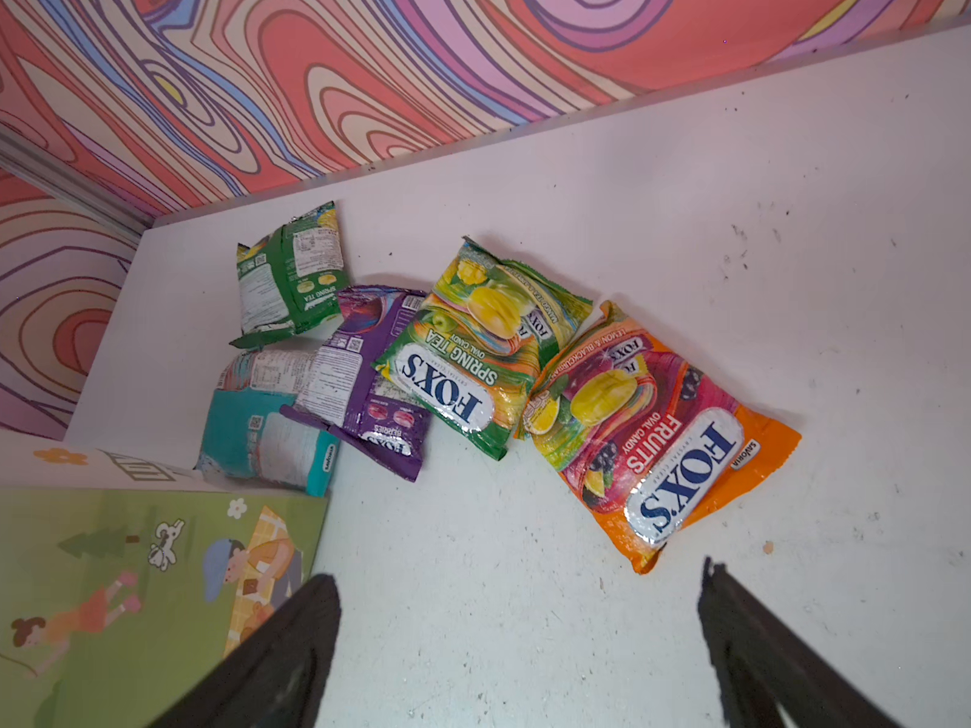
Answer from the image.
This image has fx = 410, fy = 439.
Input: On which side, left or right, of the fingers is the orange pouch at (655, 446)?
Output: Right, no doubt.
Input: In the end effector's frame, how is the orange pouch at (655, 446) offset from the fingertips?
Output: The gripper should go 3.6 inches to the right, 3.1 inches down and 6.2 inches forward.
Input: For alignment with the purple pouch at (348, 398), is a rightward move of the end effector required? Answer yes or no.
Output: no
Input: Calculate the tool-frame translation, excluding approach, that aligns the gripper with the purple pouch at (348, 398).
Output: The in-plane displacement from the gripper axis to the purple pouch at (348, 398) amounts to 5.8 inches to the left and 3.8 inches down.
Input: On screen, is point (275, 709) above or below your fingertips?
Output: In the photo, point (275, 709) is below the fingertips.
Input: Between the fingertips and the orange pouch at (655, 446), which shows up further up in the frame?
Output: The orange pouch at (655, 446) is further up in the frame.
